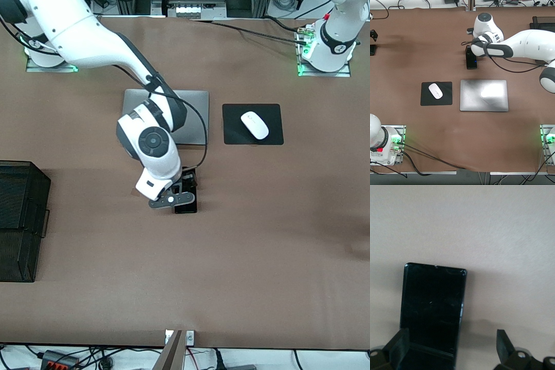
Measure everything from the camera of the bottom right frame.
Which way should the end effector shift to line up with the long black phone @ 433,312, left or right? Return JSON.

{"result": "left"}

